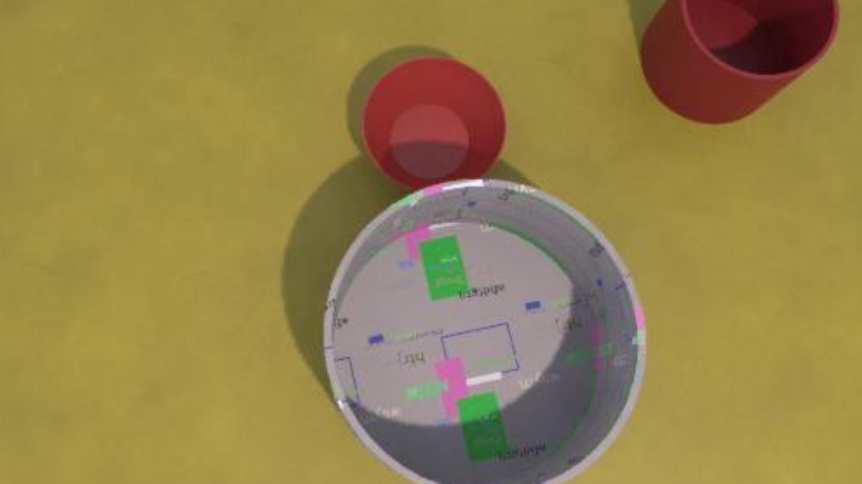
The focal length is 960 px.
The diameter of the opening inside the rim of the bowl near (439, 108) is 8.8cm.
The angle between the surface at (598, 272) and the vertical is 0°.
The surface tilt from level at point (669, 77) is 90°.
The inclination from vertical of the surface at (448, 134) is 90°.
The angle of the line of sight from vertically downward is 13°.
